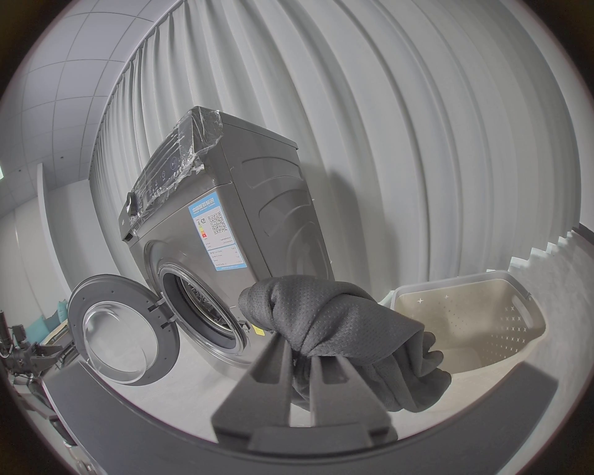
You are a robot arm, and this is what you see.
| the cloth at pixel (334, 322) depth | 7 cm |
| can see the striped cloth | no |
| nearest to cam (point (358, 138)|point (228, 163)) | point (228, 163) |
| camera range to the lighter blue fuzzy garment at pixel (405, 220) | not in frame |
